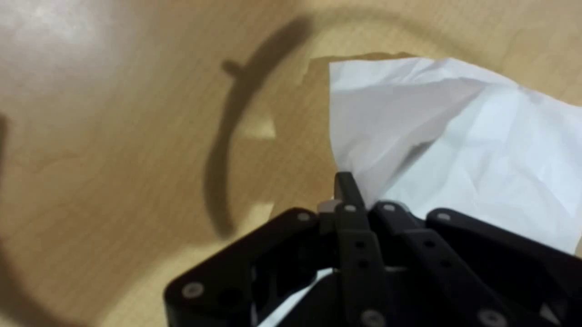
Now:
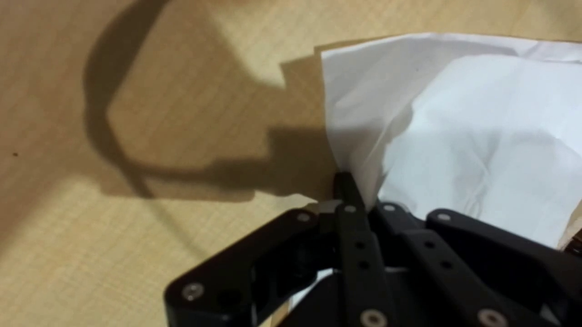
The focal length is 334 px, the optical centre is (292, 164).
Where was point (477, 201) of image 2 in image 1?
hidden
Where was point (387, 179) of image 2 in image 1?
hidden
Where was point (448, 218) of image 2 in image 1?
on the gripper
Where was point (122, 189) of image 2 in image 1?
hidden
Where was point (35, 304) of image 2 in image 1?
out of view
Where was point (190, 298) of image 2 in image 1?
on the gripper
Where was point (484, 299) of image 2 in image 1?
on the gripper
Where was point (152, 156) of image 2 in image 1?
hidden
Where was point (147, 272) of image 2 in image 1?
out of view
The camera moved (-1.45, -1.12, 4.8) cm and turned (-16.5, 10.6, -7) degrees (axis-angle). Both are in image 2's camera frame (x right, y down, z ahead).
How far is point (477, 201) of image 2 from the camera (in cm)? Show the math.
Match in image 1: hidden, so can't triangulate
Depth by eye ≈ 18.5 cm
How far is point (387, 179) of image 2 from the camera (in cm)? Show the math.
Match in image 1: hidden, so can't triangulate
Depth by eye ≈ 16.6 cm
